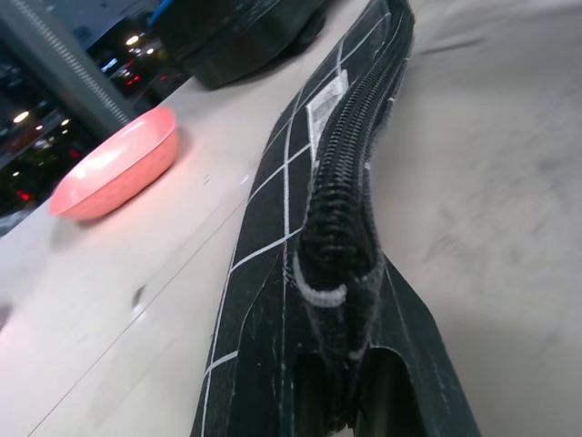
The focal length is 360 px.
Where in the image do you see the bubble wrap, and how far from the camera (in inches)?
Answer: Bubble wrap not visible.
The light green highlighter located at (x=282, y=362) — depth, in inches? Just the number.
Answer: Can't see any light green highlighter.
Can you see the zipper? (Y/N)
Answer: Y.
